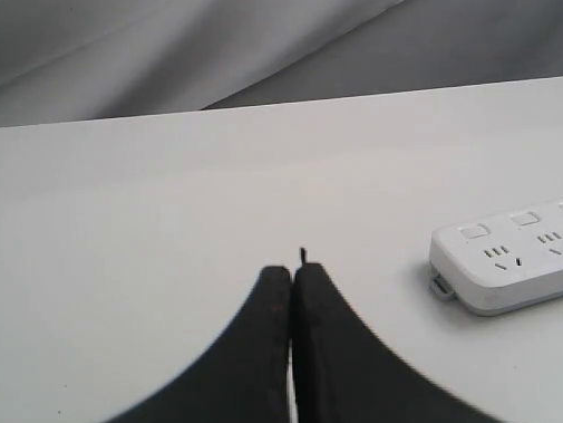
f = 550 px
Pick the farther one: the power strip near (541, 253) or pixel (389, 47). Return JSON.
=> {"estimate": "pixel (389, 47)"}
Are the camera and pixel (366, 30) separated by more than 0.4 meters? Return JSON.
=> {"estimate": true}
